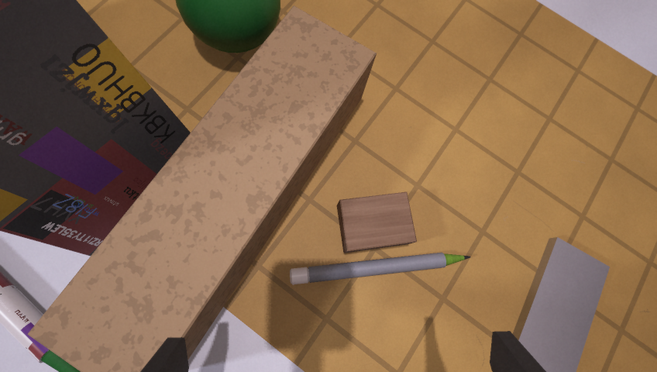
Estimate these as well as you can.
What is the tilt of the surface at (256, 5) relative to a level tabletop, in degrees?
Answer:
62°
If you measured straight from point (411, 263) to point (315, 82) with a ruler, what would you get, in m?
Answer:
0.11 metres
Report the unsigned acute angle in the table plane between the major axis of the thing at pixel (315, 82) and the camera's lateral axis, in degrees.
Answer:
58°
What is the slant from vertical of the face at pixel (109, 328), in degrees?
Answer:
90°
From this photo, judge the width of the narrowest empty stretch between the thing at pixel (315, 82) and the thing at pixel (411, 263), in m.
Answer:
0.02 metres
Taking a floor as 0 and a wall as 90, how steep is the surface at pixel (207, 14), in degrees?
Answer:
63°
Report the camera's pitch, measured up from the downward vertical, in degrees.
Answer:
15°
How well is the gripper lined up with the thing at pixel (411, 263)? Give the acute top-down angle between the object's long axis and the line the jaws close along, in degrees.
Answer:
5°
